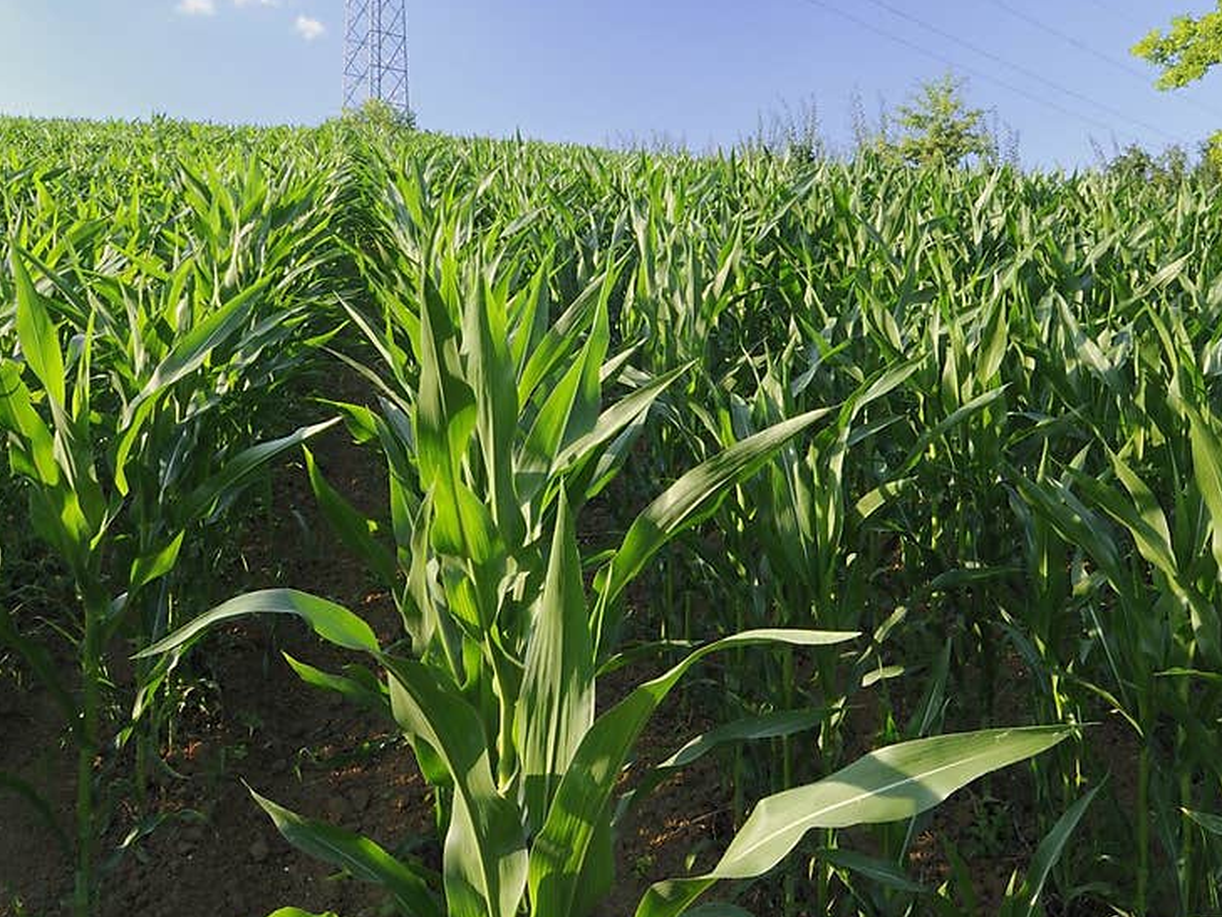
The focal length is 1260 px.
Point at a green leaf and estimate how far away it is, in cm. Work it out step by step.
Location: (279, 604)
Edges: (141, 651), (362, 619)
Span in pixels = sqrt((362 - 141)**2 + (651 - 619)**2) = 223 px
Physical span ~ 22.7 cm
Depth = focal length * physical span / span in pixels = 1260 * 22.7 / 223 = 128.3 cm
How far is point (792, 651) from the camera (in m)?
1.810
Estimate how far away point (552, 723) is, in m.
1.099
